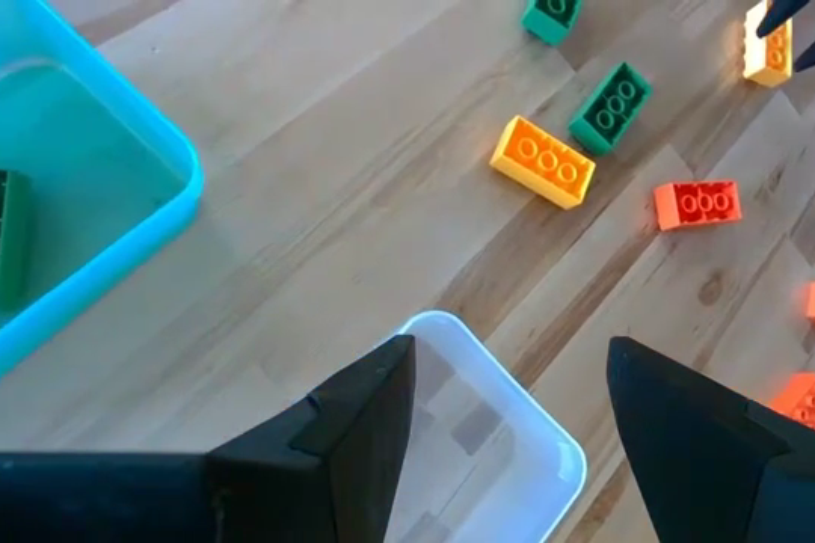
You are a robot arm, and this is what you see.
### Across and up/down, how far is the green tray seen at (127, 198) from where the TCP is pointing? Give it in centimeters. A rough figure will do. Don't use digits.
left twenty centimetres / up one centimetre

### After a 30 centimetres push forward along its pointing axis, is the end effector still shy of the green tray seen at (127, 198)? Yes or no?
no

